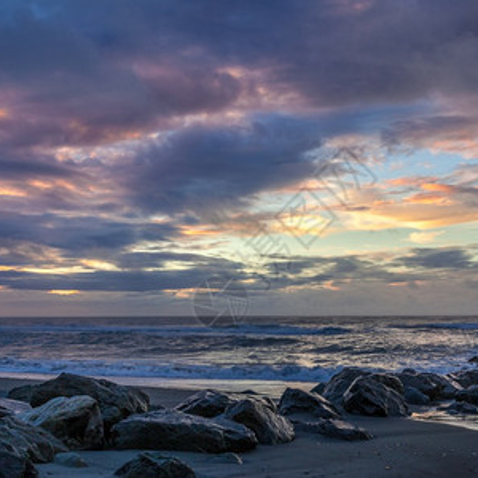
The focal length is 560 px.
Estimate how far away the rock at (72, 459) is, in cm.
461.3
